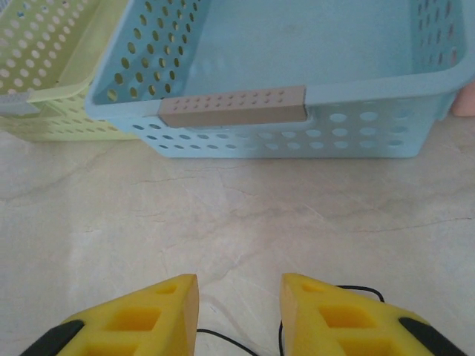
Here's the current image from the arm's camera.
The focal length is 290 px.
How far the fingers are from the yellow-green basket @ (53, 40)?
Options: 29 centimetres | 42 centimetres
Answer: 42 centimetres
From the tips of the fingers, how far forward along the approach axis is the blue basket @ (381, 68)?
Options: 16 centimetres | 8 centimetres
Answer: 16 centimetres
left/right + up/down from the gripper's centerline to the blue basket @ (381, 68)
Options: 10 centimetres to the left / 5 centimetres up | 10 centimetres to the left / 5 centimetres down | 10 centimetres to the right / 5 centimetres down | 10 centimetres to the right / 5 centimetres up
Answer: 10 centimetres to the right / 5 centimetres up
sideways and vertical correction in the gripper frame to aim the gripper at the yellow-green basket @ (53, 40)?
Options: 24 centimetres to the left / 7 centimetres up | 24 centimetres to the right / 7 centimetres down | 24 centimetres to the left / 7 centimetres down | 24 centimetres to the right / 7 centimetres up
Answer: 24 centimetres to the left / 7 centimetres up
